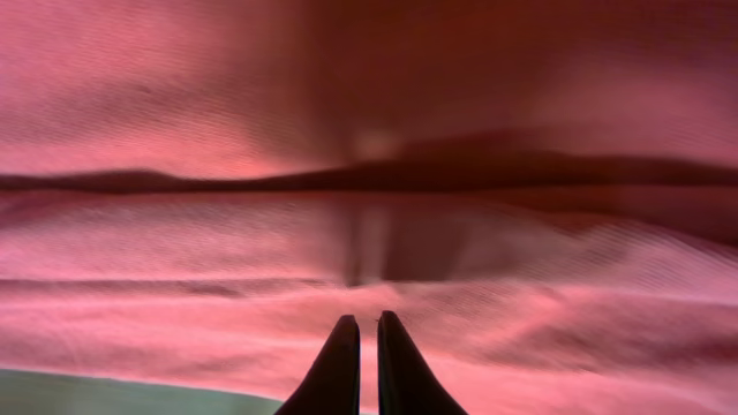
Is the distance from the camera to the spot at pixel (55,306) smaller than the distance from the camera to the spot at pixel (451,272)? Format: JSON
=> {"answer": false}
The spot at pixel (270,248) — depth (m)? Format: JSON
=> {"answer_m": 0.097}
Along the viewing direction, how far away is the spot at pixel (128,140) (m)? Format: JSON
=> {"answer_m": 0.085}
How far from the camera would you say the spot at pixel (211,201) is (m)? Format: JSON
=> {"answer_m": 0.095}
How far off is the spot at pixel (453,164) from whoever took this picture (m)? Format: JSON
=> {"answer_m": 0.079}
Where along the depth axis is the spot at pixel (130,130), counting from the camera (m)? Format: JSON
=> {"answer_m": 0.084}
